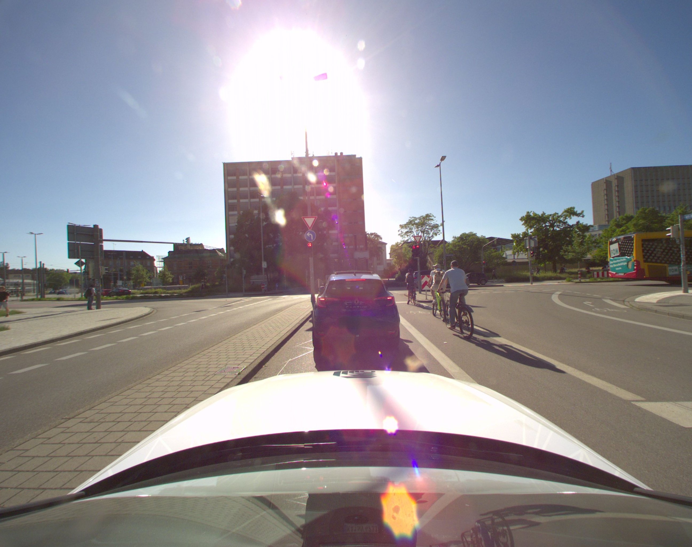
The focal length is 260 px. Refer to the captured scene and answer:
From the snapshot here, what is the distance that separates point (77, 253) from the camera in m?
18.5

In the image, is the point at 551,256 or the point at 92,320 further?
the point at 551,256

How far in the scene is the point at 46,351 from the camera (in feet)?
20.3

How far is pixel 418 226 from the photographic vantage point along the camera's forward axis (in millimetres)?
66370

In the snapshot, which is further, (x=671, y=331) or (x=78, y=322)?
(x=78, y=322)

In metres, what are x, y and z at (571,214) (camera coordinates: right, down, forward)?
(37.39, -9.58, 43.92)

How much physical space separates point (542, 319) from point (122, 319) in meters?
16.2

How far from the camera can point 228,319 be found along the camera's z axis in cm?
961

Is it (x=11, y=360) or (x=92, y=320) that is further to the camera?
(x=92, y=320)

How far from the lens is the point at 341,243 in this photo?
7981 centimetres

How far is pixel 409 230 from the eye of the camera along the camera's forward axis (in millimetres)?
69002

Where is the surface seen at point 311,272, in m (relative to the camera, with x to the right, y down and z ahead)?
(-7.97, 0.13, 52.90)

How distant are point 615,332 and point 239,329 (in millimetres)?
9704

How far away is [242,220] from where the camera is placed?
51182 millimetres

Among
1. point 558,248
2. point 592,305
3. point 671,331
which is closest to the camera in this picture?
point 671,331

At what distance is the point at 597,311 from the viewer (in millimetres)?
9068

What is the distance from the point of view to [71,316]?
14562 mm

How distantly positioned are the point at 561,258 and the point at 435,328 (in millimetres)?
47384

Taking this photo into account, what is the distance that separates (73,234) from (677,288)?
36601 millimetres

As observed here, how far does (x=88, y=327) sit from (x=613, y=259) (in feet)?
92.6

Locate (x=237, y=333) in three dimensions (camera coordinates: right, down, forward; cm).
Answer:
(-281, 150, 639)

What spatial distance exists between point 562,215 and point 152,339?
192 feet

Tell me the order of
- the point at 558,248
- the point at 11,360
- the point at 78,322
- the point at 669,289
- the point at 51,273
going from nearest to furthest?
the point at 11,360, the point at 78,322, the point at 669,289, the point at 558,248, the point at 51,273
